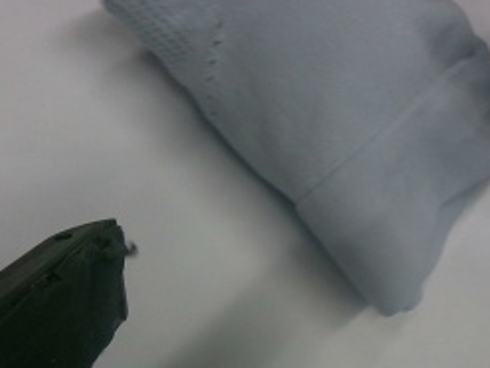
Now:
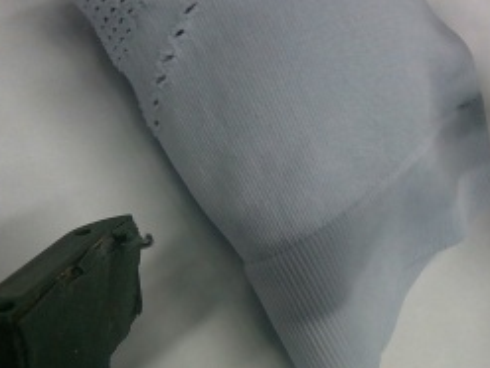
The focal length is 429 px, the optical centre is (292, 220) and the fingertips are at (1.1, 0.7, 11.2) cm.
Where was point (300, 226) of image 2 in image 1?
[329, 160]
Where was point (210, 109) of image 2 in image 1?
[246, 91]
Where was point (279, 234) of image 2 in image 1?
[314, 170]
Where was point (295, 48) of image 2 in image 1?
[299, 32]
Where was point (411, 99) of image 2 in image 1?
[404, 52]
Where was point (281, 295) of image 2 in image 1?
[327, 221]
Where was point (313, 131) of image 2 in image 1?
[323, 88]
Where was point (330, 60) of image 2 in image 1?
[327, 34]
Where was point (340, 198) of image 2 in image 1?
[357, 135]
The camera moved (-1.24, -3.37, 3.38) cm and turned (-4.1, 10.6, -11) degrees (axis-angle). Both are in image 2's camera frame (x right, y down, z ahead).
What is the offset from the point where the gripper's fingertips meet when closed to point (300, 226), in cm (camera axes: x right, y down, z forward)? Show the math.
Match in image 1: (329, 160)
Lens distortion: small
With the camera's turn undone = (329, 160) rotated by (4.1, -10.6, 11) degrees = (264, 129)
Disparity in y = 129 - 226 = -97 px
Pixels from centre = 129 - 220 = -91 px
Depth = (focal length × move down - pixels from centre × move ahead) / disparity = (429 × (-3.37) - (-91) × 3.38) / (-97) = (-1445.73 - (-307.58)) / (-97) = -1138.15 / (-97) = 11.7 cm
Right of the camera = (x - centre x) × depth / focal length = (300 - 292) × 11.7 / 429 = 0.2 cm
Down from the camera = (y - centre y) × depth / focal length = (226 - 220) × 11.7 / 429 = 0.2 cm
Offset = (right, down, depth) - fingertips = (0.2, 0.2, 11.7) - (1.1, 0.7, 11.2) = (-0.9, -0.5, 0.5) cm
Would closing now pinch that exact spot? maybe
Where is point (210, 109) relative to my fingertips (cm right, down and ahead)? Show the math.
Match in image 1: (246, 91)
Lens distortion: small
With the camera's turn undone = (246, 91) rotated by (4.1, -10.6, 11) degrees = (192, 37)
Disparity in y = 37 - 109 = -72 px
Pixels from centre = 37 - 220 = -183 px
Depth = (focal length × move down - pixels from centre × move ahead) / disparity = (429 × (-3.37) - (-183) × 3.38) / (-72) = (-1445.73 - (-618.54)) / (-72) = -827.19 / (-72) = 11.5 cm
Right of the camera = (x - centre x) × depth / focal length = (210 - 292) × 11.5 / 429 = -2.2 cm
Down from the camera = (y - centre y) × depth / focal length = (109 - 220) × 11.5 / 429 = -3.0 cm
Offset = (right, down, depth) - fingertips = (-2.2, -3.0, 11.5) - (1.1, 0.7, 11.2) = (-3.3, -3.7, 0.3) cm
Would closing now pinch that exact spot? no
